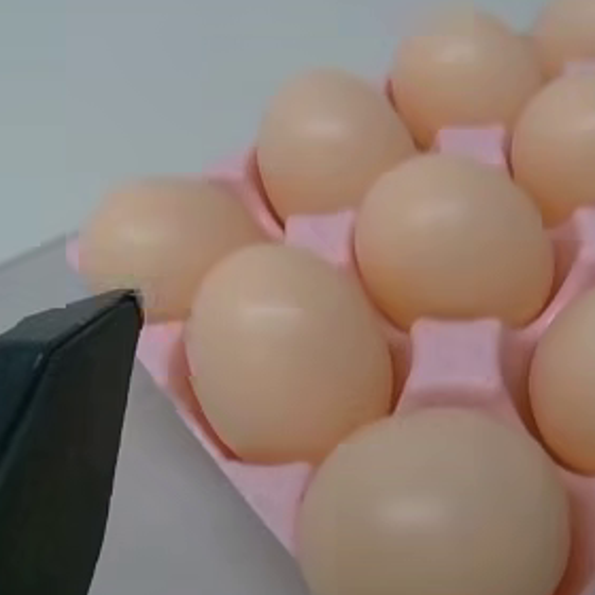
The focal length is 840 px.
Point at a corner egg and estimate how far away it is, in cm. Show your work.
Pixel: (434, 532)
Edges: (315, 594), (557, 473)
Span in the image = √((557 − 315)² + (594 − 473)²) = 271 px
Real span ≈ 4.2 cm
Depth = focal length × real span ÷ span in the image = 840 × 4.2 ÷ 271 = 13.0 cm
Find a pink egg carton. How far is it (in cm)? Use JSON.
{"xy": [460, 362], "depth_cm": 15.5}
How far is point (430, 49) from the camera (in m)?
0.22
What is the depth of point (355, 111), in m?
0.20
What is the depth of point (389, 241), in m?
0.17
